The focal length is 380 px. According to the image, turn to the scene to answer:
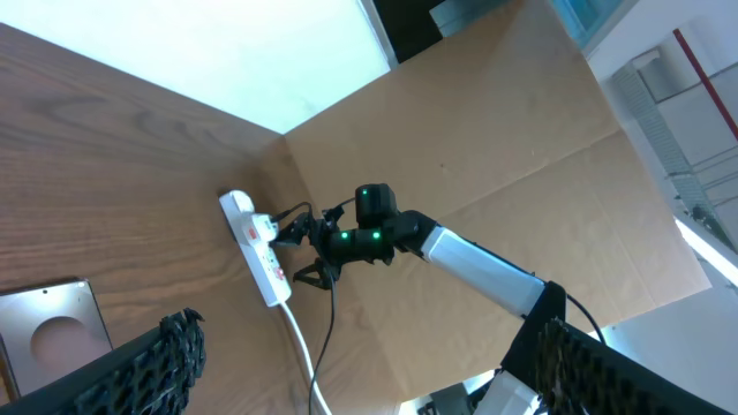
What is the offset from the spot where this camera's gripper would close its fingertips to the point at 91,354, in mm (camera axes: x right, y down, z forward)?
(-248, 97, 234)

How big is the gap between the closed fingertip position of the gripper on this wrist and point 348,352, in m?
0.795

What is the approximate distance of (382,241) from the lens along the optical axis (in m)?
0.613

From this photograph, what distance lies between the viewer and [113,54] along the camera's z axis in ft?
1.724

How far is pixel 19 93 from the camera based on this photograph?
389 mm

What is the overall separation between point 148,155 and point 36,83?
14.2cm

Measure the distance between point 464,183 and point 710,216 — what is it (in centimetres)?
260.0

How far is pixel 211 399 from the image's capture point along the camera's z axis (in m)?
0.437

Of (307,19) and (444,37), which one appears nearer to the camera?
(307,19)

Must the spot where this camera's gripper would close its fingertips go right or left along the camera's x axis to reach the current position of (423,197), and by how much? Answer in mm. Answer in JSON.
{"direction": "right", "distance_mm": 138}

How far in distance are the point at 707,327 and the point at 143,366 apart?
12.255ft

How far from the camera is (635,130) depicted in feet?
9.334

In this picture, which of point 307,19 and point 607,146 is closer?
point 307,19

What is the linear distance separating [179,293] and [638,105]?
3319 millimetres

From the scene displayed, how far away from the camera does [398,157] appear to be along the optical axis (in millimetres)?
995

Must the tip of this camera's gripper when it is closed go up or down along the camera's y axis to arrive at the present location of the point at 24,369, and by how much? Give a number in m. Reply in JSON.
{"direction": "down", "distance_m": 0.089}

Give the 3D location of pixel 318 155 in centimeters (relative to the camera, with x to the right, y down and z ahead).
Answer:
(-14.8, -14.8, 105.8)

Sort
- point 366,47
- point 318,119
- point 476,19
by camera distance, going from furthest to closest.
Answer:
1. point 318,119
2. point 476,19
3. point 366,47

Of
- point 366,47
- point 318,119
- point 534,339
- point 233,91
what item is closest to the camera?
point 534,339

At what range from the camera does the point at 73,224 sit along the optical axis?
1.243 ft

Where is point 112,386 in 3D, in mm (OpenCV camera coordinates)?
(-48, 33, 69)

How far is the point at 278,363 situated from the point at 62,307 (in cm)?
32.9

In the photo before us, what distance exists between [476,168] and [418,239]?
435 millimetres

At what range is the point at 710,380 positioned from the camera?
2715 mm

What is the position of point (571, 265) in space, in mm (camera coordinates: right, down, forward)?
(482, 141, 898)

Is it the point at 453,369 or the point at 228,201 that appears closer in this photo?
the point at 228,201

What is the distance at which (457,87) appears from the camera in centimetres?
94.6
